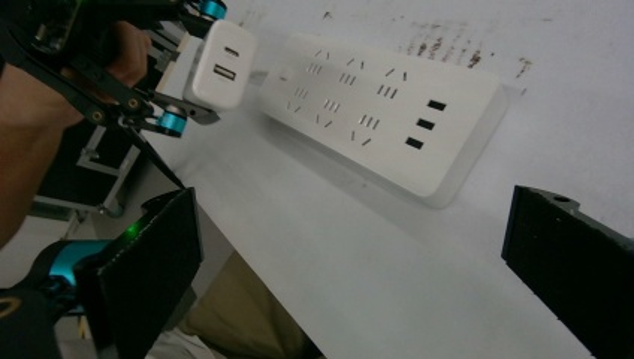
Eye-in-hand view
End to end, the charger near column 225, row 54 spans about 47 mm.
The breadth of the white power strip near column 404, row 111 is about 84 mm.
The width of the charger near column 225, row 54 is 30 mm.
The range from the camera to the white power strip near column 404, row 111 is 221 mm.
